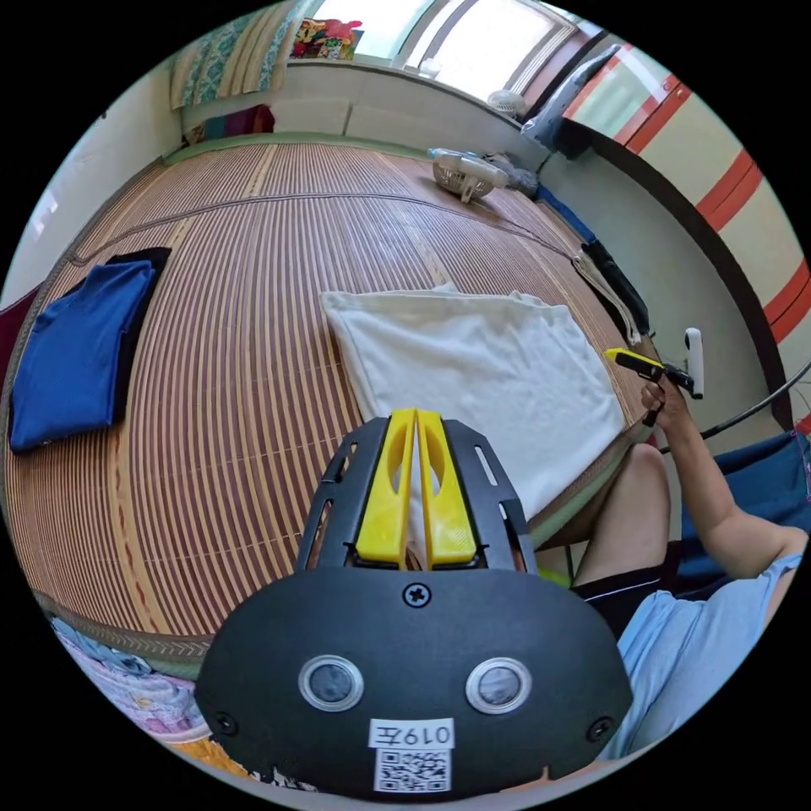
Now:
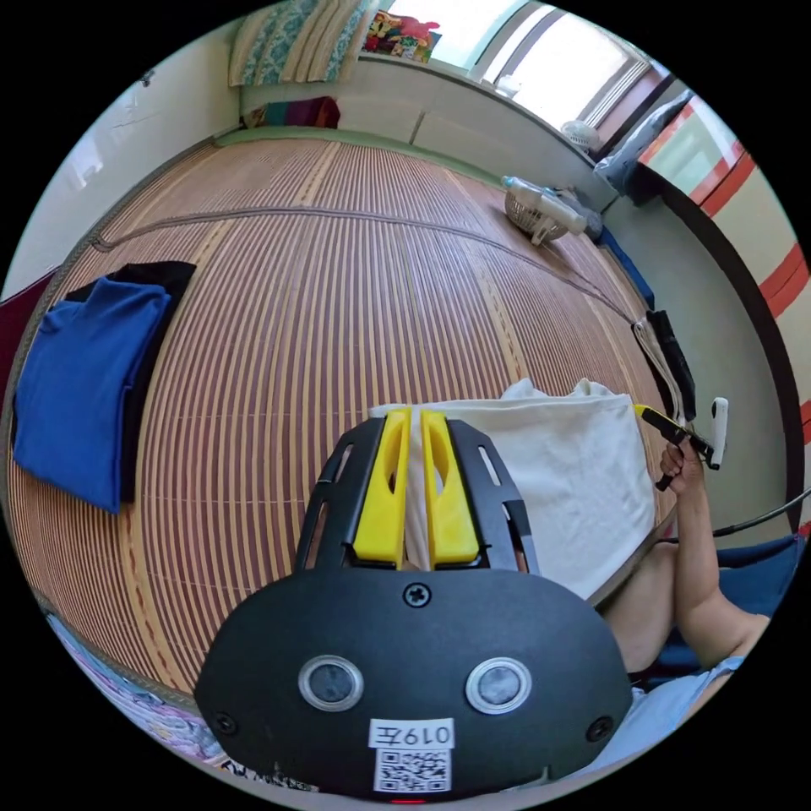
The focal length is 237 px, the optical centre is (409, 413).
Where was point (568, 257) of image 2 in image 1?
[498, 208]
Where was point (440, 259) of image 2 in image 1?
[370, 218]
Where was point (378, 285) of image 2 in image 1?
[319, 239]
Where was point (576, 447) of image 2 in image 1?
[513, 339]
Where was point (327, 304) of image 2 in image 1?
[280, 256]
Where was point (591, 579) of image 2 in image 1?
[565, 465]
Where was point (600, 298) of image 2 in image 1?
[533, 239]
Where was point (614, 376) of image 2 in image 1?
[552, 296]
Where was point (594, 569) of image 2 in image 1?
[567, 454]
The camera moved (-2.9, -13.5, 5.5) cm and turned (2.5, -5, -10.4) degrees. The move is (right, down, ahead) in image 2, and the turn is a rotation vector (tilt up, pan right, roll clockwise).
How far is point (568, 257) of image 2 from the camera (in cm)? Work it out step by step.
Match in image 1: (498, 208)
Lens distortion: too large to triangulate
Depth by eye: about 72.8 cm
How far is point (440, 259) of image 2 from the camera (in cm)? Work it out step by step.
Match in image 1: (370, 218)
Lens distortion: too large to triangulate
Depth by eye: about 38.3 cm
